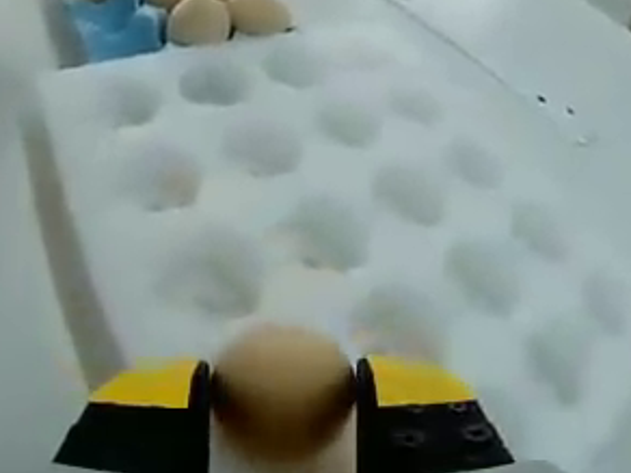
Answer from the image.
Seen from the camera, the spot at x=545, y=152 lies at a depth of 31.9cm.
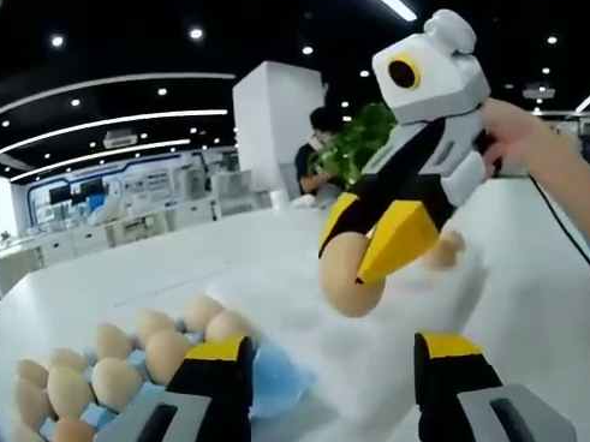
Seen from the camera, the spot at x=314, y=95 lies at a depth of 368.7cm.
